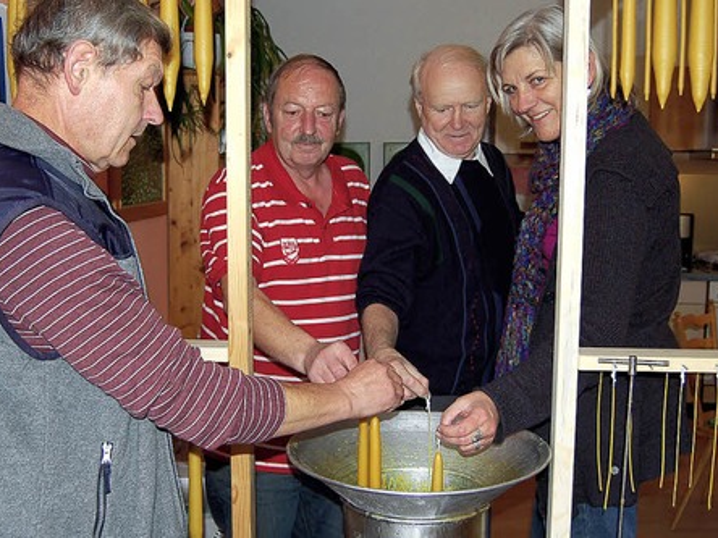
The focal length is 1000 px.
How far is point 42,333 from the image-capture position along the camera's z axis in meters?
1.06

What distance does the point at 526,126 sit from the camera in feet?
5.99

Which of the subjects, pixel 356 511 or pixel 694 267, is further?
pixel 694 267

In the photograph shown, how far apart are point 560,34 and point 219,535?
1.14 m

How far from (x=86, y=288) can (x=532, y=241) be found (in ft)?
2.82

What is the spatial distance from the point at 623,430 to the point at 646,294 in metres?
0.22

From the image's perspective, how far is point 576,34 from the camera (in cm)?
136

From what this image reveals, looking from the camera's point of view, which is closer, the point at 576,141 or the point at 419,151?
the point at 576,141

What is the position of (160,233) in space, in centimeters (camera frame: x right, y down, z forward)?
(-72, -13, 367)

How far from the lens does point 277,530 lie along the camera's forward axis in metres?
1.94

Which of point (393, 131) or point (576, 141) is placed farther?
point (393, 131)

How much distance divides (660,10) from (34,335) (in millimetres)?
926

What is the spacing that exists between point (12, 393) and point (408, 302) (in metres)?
0.94

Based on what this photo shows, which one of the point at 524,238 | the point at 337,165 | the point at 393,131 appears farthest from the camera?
the point at 393,131

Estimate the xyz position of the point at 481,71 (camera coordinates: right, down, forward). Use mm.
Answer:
(243, -393, 1986)

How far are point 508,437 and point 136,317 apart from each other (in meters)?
0.63

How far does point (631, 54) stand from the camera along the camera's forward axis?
4.47ft

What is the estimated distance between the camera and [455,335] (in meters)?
1.95

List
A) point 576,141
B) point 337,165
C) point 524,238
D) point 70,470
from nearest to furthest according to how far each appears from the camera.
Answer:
point 70,470 → point 576,141 → point 524,238 → point 337,165

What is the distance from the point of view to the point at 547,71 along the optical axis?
1.57m

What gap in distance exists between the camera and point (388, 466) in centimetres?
151

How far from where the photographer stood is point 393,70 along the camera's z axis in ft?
15.6

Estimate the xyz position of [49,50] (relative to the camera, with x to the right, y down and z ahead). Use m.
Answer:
(-0.35, -0.25, 1.13)
